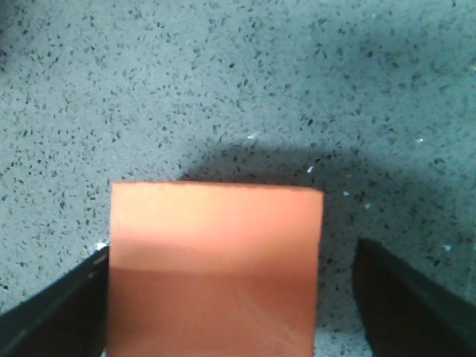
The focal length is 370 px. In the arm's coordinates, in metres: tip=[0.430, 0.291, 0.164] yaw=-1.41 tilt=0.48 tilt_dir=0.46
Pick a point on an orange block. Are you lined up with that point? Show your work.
Orange block: pixel (213, 260)
Where the gripper would land: (244, 270)
Offset right in the image ~ -0.004 m
Offset up in the image ~ 0.007 m
Image right, in the arm's axes = (cos(yaw), sin(yaw)) = (cos(-1.41), sin(-1.41)) = (0.160, -0.987)
Image up, in the arm's axes = (-sin(yaw), cos(yaw)) = (0.987, 0.160)
Move = offset right * image right + offset up * image up = -0.004 * (0.160, -0.987) + 0.007 * (0.987, 0.160) = (0.006, 0.005) m
New position = tip + move = (0.430, 0.291) + (0.006, 0.005) = (0.436, 0.296) m
Distance to move = sqrt(0.006**2 + 0.005**2) = 0.008 m
Lined up (within 0.02 m)? 0.008 < 0.02, so yes
